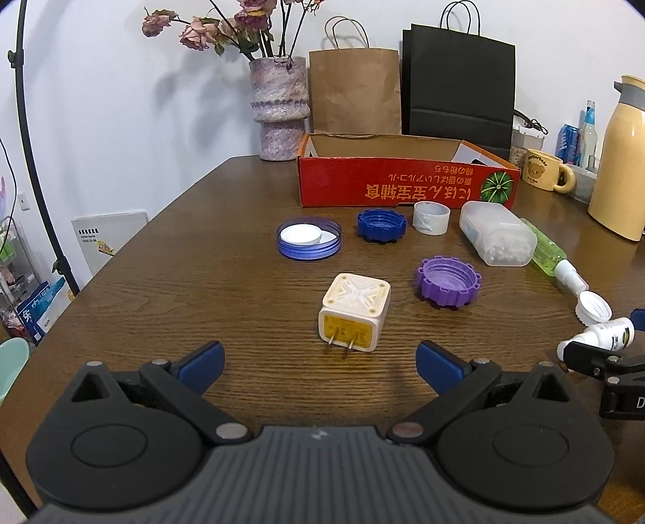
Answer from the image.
### Which one is closer up, the spot at pixel x=521, y=308 or the spot at pixel x=448, y=72?
a. the spot at pixel x=521, y=308 b. the spot at pixel x=448, y=72
a.

### Next: the spot at pixel x=549, y=379 or the spot at pixel x=416, y=383, which is closer to the camera?
a. the spot at pixel x=416, y=383 b. the spot at pixel x=549, y=379
b.

### distance camera the spot at pixel x=145, y=90
a. 66.2 cm b. 24.8 cm c. 40.5 cm
a.

### At what distance from the camera does the spot at pixel x=164, y=258 appear?
a. 74.7 cm b. 20.6 cm c. 31.6 cm d. 48.6 cm
c.

### What's the z-distance of the spot at pixel x=246, y=342 from the camera?
a. 12.3 cm b. 36.4 cm c. 21.1 cm d. 7.1 cm
c.

### Taking depth into account, what's the distance between the spot at pixel x=549, y=379 and the spot at pixel x=416, y=383?
a. 100.1 cm b. 11.1 cm c. 48.1 cm d. 23.1 cm
b.

